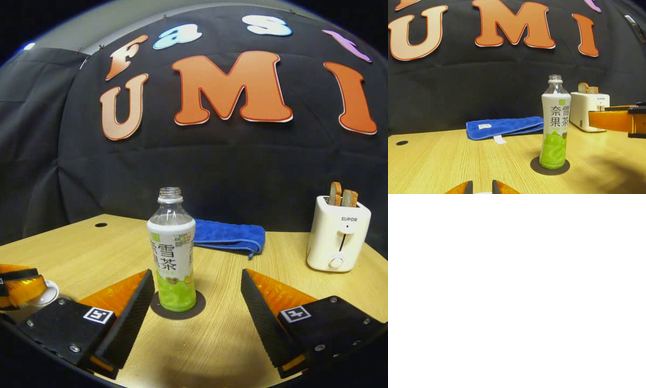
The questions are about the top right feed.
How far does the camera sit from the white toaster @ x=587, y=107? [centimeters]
approximately 51 centimeters

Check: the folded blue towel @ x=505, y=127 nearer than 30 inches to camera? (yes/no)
yes

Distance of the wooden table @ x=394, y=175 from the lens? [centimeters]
approximately 20 centimeters

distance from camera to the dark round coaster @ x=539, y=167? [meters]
approximately 0.30 meters

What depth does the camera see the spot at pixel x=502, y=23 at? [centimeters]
approximately 58 centimeters

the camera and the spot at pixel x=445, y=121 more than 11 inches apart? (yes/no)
yes

